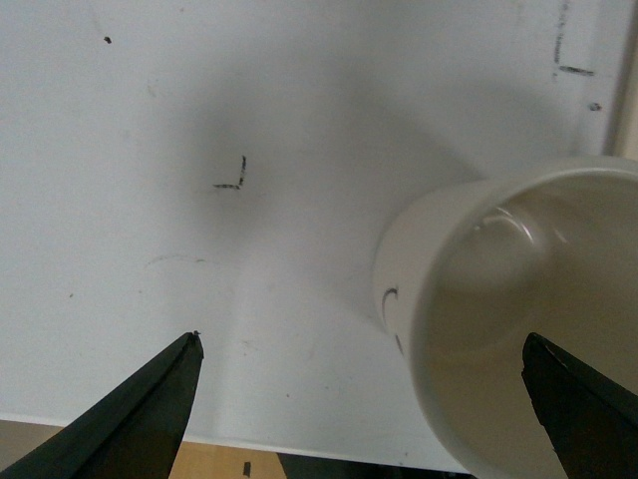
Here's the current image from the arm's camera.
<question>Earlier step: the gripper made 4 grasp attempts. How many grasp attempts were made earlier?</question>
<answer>4 attempts</answer>
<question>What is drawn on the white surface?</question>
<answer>Black corner-shaped marks</answer>
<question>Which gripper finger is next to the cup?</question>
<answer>The right gripper finger is at the cup, overlapping its opening.</answer>
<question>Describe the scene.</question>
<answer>A white cup or mug is on the right, over a white surface with a few dark marks and specks. Two dark gripper fingers reach in from the lower edges, with the right one overlapping the cup's opening. Part of a wooden-looking area shows at the bottom left.</answer>
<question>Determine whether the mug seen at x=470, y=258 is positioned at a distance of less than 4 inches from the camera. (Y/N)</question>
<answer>N</answer>
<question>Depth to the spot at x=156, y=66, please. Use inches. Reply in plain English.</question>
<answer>It's roughly 6.9 inches from the lens.</answer>
